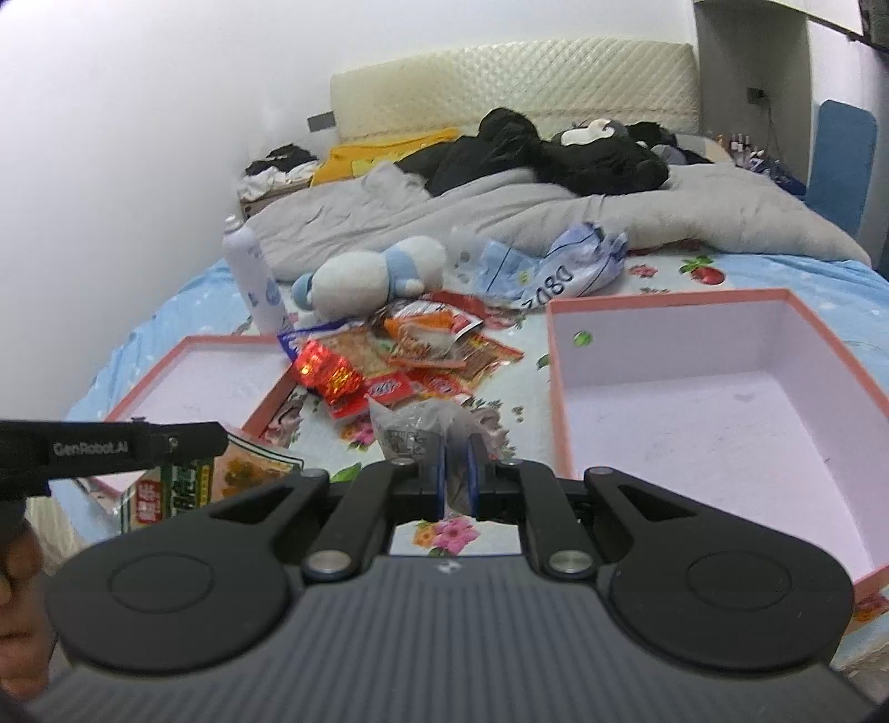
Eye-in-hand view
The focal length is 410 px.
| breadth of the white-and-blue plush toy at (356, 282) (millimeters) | 95 |
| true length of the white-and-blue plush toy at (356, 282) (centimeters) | 26.0 |
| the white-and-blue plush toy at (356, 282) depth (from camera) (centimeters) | 60.4 |
